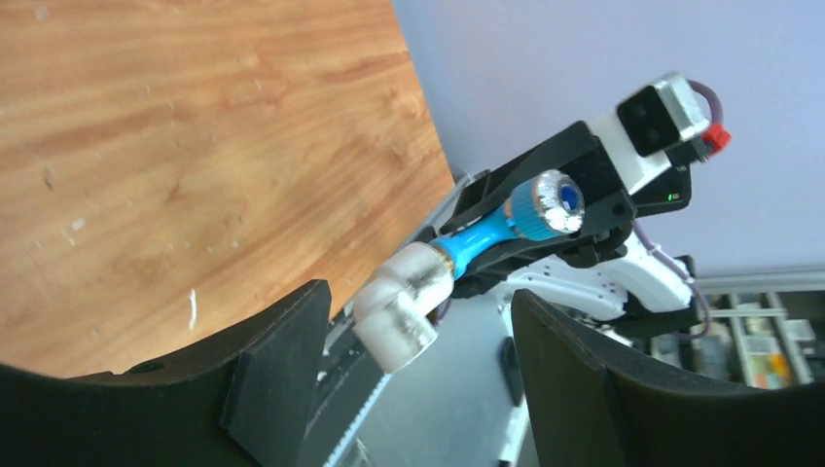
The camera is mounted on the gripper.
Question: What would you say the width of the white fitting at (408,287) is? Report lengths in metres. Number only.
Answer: 0.061

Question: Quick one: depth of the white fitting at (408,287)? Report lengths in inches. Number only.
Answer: 8.5

